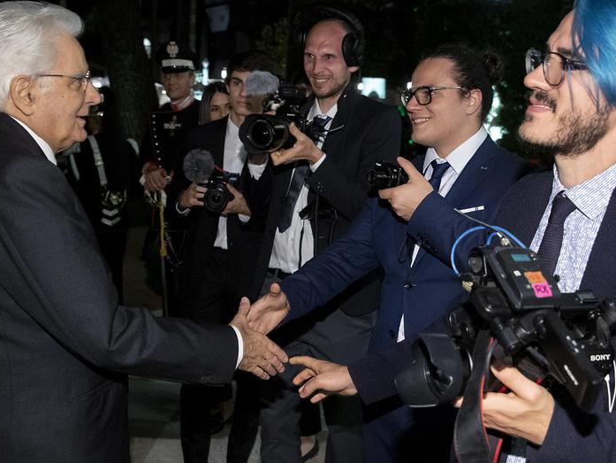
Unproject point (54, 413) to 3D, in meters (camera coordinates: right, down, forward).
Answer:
(-0.70, 0.51, 2.06)

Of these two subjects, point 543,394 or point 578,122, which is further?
point 578,122

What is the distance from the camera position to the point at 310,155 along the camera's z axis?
341 cm

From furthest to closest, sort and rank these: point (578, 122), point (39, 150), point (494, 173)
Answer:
point (494, 173)
point (39, 150)
point (578, 122)

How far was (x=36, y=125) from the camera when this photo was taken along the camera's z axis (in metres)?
2.22

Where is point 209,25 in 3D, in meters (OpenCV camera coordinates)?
(-7.39, -15.52, 55.41)

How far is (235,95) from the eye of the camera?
436cm

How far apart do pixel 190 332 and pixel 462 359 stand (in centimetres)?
101

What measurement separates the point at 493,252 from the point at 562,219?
50 cm

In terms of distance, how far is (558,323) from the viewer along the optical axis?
1.33m

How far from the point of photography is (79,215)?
2.07 metres

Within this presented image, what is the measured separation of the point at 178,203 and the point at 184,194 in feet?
0.64

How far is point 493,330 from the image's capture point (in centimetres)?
140

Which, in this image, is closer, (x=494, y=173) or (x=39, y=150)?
(x=39, y=150)

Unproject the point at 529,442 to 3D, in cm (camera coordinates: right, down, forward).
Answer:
(53, 50, 175)

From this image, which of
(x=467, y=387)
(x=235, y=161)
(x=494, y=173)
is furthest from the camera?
(x=235, y=161)

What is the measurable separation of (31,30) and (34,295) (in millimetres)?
782

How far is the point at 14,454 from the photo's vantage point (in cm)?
206

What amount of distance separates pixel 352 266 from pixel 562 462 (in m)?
1.56

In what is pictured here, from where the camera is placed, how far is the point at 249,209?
3987 mm

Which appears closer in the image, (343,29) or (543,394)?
(543,394)

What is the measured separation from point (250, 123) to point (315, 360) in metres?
1.29

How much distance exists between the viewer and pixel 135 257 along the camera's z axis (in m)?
10.0
